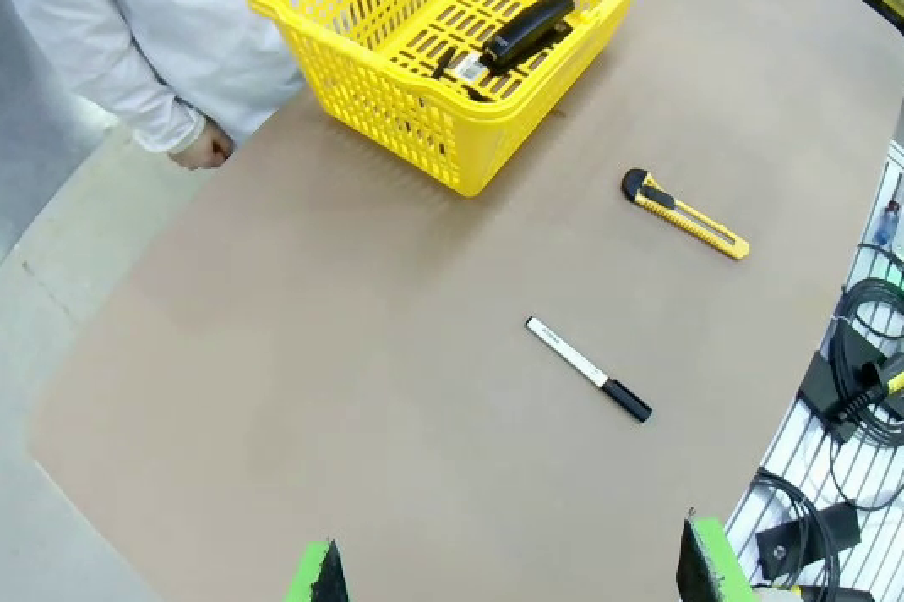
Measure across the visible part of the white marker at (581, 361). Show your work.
Physical size ≈ 13.6 cm
Edges: (529, 318), (647, 416)
Apparent size = √((647 - 529)² + (416 - 318)²) = 153 px
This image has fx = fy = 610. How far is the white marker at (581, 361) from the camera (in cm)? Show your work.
Depth = focal length × physical size / apparent size = 610 × 13.6 / 153 = 54.2 cm
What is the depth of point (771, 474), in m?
0.64
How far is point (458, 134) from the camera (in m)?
0.43
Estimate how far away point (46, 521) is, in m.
1.25
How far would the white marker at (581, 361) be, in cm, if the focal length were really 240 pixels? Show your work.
Depth = focal length × physical size / apparent size = 240 × 13.6 / 153 = 21.3 cm
